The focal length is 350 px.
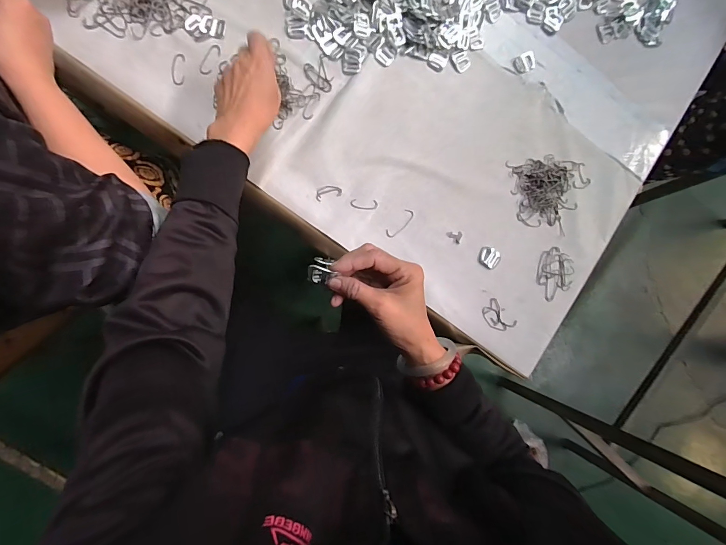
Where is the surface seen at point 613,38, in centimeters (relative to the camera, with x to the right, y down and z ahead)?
(40.1, -37.3, 56.6)

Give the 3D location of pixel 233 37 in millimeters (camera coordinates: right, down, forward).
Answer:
(-176, -321, 483)

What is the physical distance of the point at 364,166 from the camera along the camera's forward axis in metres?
0.500

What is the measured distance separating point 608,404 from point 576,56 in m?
1.324

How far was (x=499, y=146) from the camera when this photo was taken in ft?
1.737

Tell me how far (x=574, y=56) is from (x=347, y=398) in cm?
61.1

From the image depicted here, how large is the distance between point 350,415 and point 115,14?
1.902 ft

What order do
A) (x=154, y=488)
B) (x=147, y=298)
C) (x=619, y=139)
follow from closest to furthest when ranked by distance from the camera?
1. (x=154, y=488)
2. (x=147, y=298)
3. (x=619, y=139)

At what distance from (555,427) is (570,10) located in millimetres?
1348

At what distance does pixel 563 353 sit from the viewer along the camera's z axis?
1395mm

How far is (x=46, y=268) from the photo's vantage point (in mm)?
240

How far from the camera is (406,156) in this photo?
0.507 metres

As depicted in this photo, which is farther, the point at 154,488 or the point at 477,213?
the point at 477,213

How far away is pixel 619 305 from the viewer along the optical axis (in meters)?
1.416

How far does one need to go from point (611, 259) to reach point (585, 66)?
0.951 m

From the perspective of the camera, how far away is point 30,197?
21.6 centimetres

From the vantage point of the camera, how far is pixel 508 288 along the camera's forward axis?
0.528m

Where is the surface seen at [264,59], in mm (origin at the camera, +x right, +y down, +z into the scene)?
(-107, -231, 384)

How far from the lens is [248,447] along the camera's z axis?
242 millimetres

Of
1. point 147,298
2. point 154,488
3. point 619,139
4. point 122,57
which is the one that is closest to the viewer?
point 154,488

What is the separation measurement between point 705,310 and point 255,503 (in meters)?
1.445

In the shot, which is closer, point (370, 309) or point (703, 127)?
point (370, 309)

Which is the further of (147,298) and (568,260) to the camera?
(568,260)
